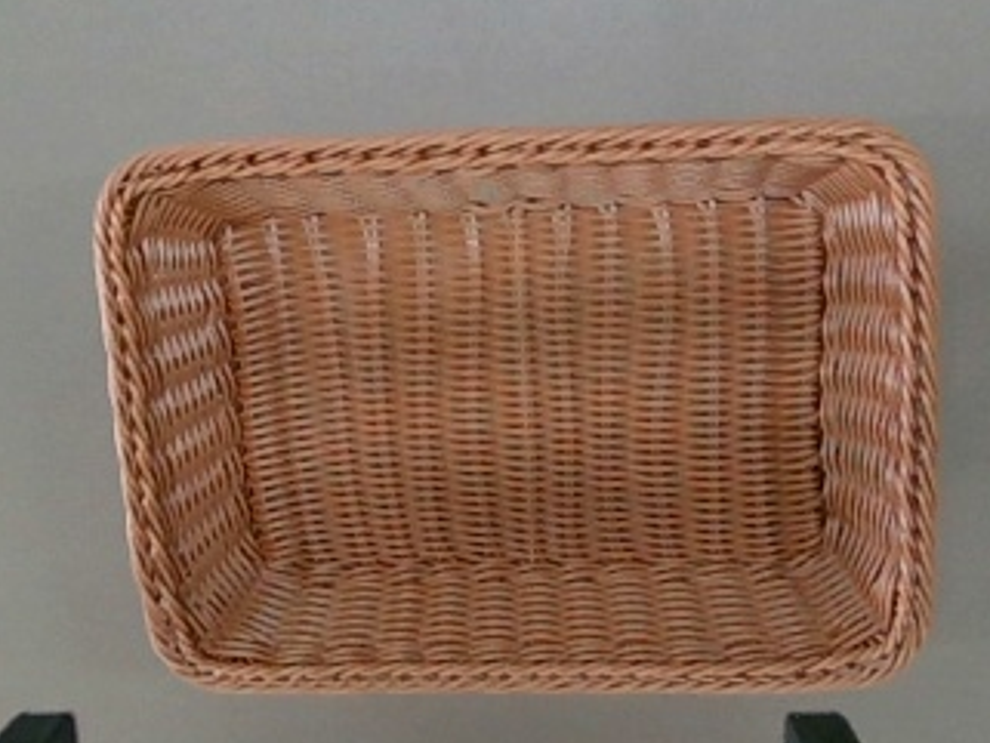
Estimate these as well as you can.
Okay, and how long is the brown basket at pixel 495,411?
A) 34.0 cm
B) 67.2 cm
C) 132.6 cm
A)
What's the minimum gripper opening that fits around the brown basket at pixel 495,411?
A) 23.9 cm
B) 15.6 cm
A)
